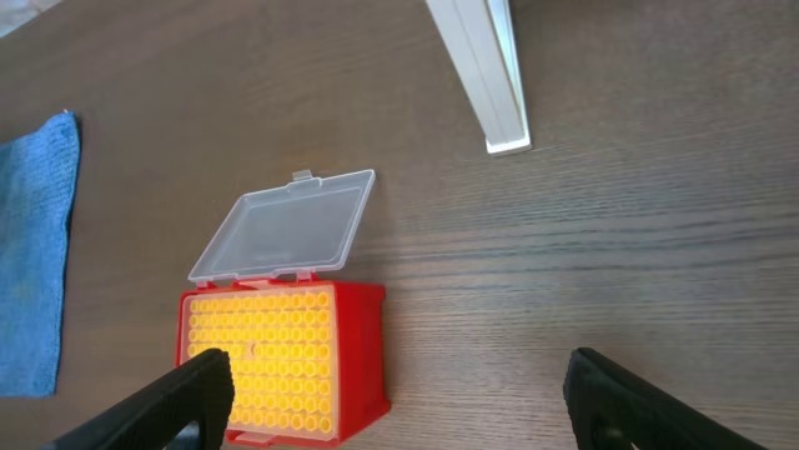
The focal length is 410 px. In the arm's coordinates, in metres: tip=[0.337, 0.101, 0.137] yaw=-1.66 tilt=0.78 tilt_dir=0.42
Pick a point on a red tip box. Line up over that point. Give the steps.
Red tip box: pixel (270, 374)
Where the gripper would land: (515, 323)
Offset right in the picture: about -0.126 m
Offset up in the picture: about -0.031 m
Picture right, in the arm's axes = (cos(yaw), sin(yaw)) = (cos(-1.66), sin(-1.66)) = (-0.089, -0.996)
Picture up, in the arm's axes = (-sin(yaw), cos(yaw)) = (0.996, -0.089)
Move = offset right * picture right + offset up * picture up = -0.126 * (-0.089, -0.996) + (-0.031) * (0.996, -0.089) = (-0.020, 0.128) m
Goal = tip + move = (0.337, 0.101) + (-0.020, 0.128) = (0.317, 0.229) m
Length of the move = sqrt((-0.020)^2 + 0.128^2) = 0.130 m
Already lined up (within 0.02 m)? 0.130 >= 0.02, so no
